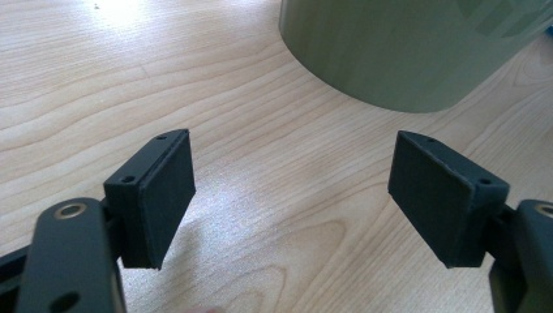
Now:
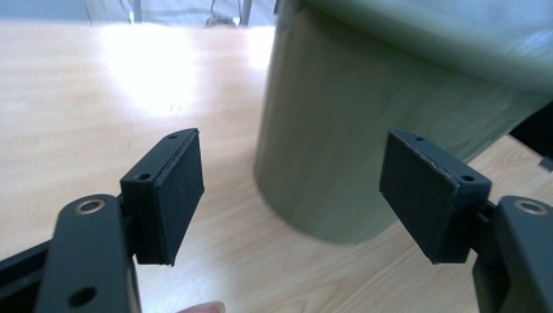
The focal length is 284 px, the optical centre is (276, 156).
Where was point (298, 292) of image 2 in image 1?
[377, 172]
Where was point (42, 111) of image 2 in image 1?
out of view
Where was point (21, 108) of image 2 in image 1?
out of view
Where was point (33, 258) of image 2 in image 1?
on the gripper
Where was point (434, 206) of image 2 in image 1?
on the gripper
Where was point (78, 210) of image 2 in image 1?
on the gripper
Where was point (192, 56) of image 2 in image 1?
out of view
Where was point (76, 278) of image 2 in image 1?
on the gripper
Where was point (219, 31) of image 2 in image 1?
out of view
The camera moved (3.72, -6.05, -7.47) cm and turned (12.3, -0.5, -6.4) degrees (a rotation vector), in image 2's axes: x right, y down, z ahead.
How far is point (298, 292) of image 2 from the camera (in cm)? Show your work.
In image 1: (377, 172)
Lens distortion: small
With the camera's turn undone = (377, 172) rotated by (-12.3, 0.5, 6.4) degrees = (378, 247)
Disparity in x = 378 − 298 = 80 px
Pixels from centre = 378 − 276 = 102 px
Depth = (focal length × move right − pixels from centre × move ahead) / disparity = (284 × 3.72 − 102 × (-7.47)) / 80 = (1056.48 − (-761.94)) / 80 = 1818.42 / 80 = 22.7 cm
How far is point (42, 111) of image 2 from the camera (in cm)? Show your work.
In image 1: out of view, so can't triangulate
Depth by eye ≈ 29.0 cm
